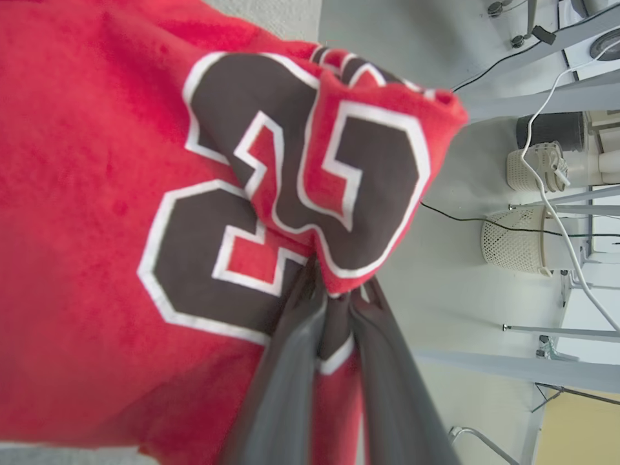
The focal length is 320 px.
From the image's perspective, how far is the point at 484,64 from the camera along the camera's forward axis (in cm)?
162.0

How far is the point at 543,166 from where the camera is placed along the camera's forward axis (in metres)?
1.621

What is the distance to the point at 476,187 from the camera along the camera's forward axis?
154.7 centimetres

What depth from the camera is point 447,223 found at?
4.472ft

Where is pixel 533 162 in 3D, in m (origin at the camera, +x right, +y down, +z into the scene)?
(1.228, -0.386, 1.670)

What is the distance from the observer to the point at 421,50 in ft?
4.058

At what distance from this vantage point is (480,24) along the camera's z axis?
160.2cm

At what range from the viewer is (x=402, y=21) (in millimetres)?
1152

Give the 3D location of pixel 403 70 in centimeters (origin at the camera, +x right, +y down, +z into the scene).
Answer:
(34.9, -60.4, 115.3)

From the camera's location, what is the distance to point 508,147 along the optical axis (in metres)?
1.843

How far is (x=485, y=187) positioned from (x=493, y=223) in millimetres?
231

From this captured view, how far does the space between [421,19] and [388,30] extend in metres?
0.264
